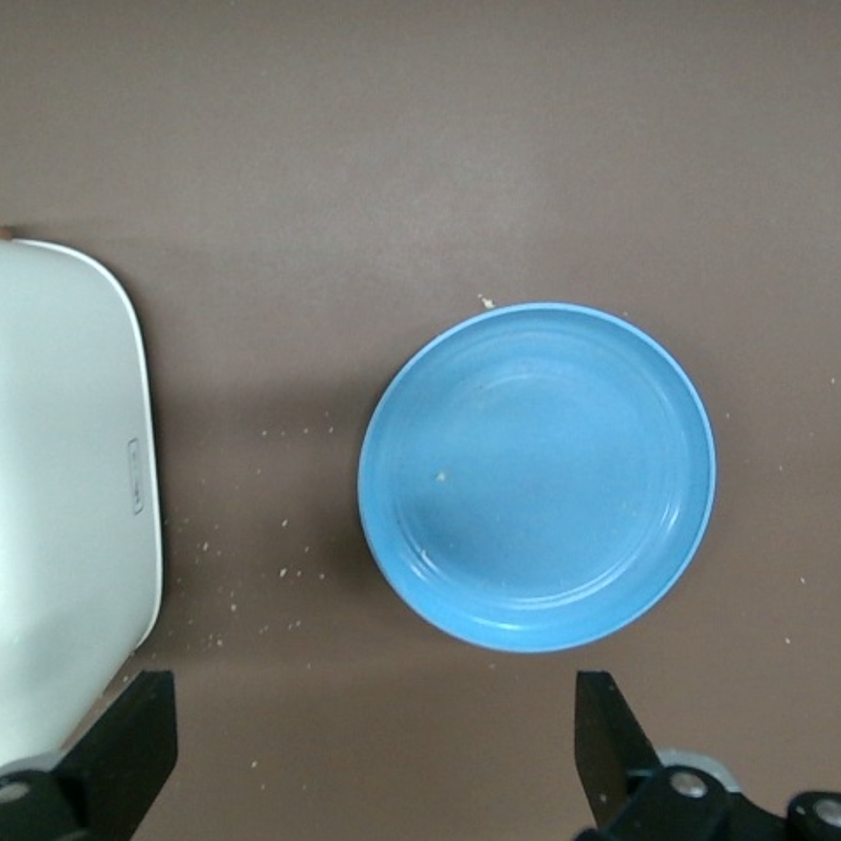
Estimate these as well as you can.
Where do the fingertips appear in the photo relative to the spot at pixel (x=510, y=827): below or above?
Above

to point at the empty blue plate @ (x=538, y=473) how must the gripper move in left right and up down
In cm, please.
7.7cm right; 1.6cm up

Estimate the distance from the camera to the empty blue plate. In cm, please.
About 39.2cm

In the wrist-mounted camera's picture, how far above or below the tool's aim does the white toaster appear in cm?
3.0cm up

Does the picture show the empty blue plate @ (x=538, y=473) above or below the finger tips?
Above

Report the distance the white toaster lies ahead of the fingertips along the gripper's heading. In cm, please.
About 6.8cm

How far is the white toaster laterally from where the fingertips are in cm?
13.0cm left

